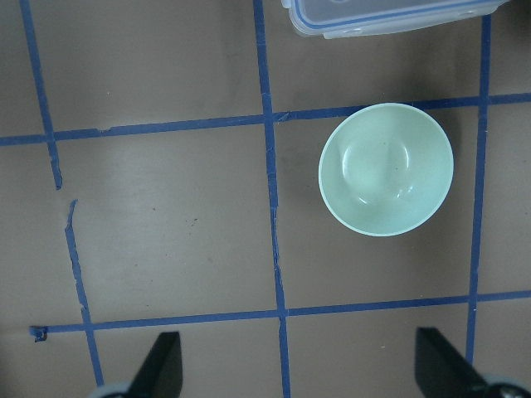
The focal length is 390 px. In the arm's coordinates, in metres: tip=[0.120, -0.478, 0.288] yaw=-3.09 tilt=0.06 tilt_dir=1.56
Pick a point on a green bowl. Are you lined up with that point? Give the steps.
Green bowl: at (386, 165)
Where the gripper would land: (278, 205)
Error right in the picture ≈ 0.122 m
Error up in the picture ≈ 0.045 m
Picture right, in the arm's axes = (cos(yaw), sin(yaw)) = (cos(-3.09), sin(-3.09)) = (-0.999, -0.052)
Picture up, in the arm's axes = (-sin(yaw), cos(yaw)) = (0.052, -0.999)
Move = error right * picture right + error up * picture up = 0.122 * (-0.999, -0.052) + 0.045 * (0.052, -0.999) = (-0.120, -0.051) m
New position = tip + move = (0.120, -0.478) + (-0.120, -0.051) = (0.000, -0.529) m
Distance to move = sqrt((-0.120)^2 + (-0.051)^2) = 0.130 m
Lined up (within 0.02 m)? 0.130 >= 0.02, so no
